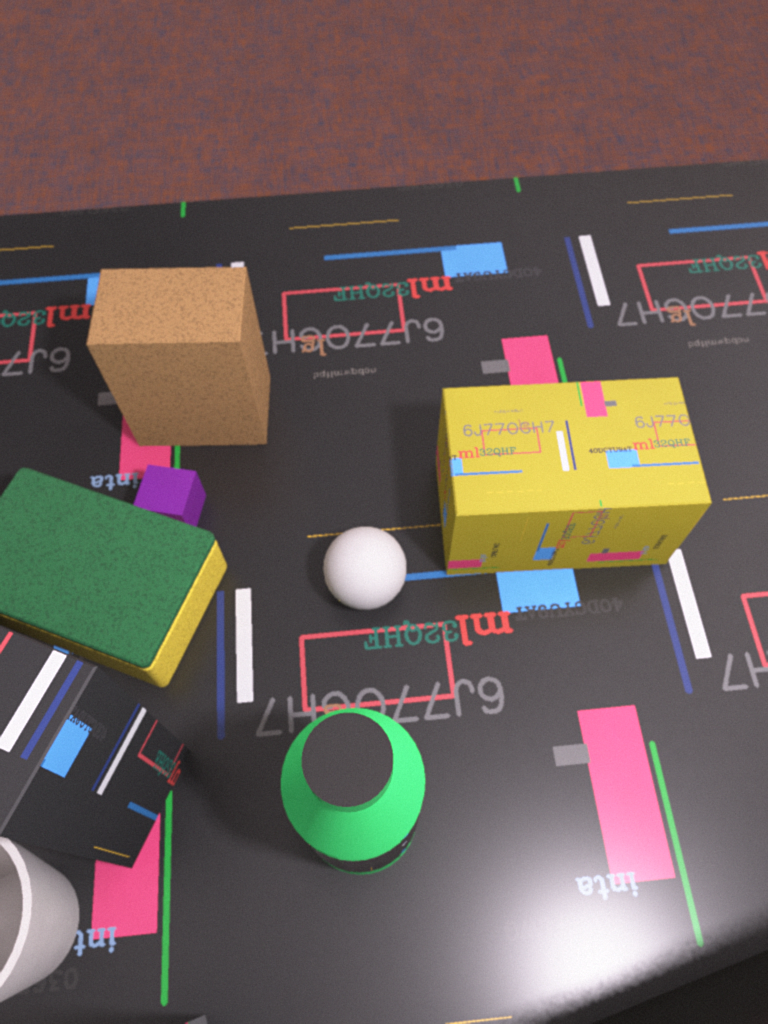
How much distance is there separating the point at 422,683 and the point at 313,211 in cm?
34.2

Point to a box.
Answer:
[566, 475]

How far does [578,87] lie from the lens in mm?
1600

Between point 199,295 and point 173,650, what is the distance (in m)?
0.18

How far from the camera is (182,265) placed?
0.55m

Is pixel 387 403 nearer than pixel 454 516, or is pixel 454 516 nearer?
pixel 454 516

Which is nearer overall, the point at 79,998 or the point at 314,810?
the point at 314,810

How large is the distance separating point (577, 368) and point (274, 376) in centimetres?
18.8

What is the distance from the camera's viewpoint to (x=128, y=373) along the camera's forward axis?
41.9 centimetres

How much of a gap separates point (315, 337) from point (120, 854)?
12.42 inches

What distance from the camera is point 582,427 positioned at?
0.40m

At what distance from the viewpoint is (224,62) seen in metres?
1.64

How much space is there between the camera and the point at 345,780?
0.26 metres

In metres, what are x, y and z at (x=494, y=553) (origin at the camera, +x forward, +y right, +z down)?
(0.420, 0.057, 0.021)

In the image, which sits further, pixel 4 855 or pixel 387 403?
pixel 387 403

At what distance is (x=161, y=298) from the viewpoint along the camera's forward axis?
1.346 feet

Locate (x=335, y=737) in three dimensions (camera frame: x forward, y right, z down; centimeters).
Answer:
(26.8, -1.6, 7.4)

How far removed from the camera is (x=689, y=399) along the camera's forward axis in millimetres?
495
